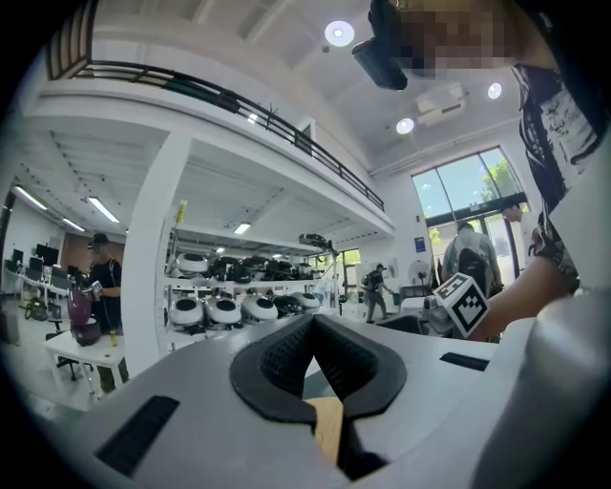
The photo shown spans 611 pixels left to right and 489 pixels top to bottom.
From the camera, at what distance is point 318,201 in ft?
7.03

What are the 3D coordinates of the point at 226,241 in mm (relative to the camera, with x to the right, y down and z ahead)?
(-795, -23, 1310)

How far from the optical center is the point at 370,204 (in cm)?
299.8

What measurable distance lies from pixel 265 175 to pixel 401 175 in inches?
194.09

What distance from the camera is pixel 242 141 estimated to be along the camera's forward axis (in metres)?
1.22

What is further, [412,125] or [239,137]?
[412,125]

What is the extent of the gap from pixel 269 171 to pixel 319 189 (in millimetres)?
743

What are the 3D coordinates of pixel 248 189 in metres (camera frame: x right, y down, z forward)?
(-0.936, -0.855, 2.120)

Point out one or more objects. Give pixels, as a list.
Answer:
- table (327, 427)

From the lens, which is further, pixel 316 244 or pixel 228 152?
pixel 316 244

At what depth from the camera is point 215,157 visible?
116.5cm

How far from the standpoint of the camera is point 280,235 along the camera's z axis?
4139 millimetres

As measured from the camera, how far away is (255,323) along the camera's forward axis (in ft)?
3.93

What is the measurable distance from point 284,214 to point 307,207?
542 millimetres

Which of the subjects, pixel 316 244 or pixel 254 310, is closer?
pixel 254 310

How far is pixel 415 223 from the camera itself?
3.82m

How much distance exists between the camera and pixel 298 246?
1638 mm

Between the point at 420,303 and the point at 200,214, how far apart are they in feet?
13.52
